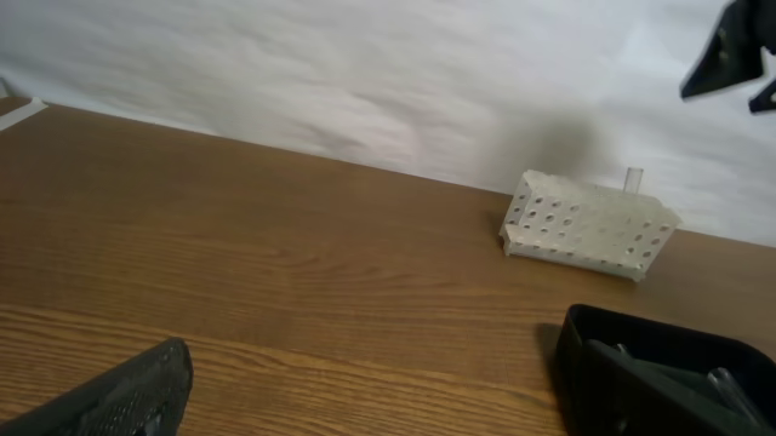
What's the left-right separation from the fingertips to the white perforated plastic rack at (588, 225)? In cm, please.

Close to 22.4 centimeters right.

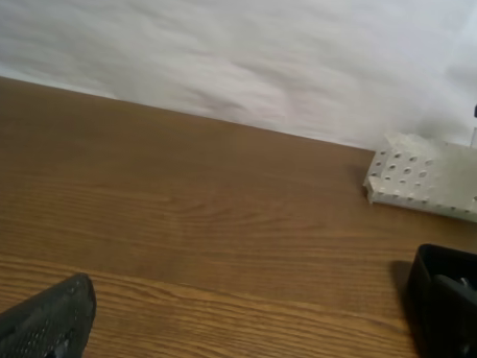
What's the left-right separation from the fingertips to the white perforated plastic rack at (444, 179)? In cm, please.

Close to 23.4 centimeters right.

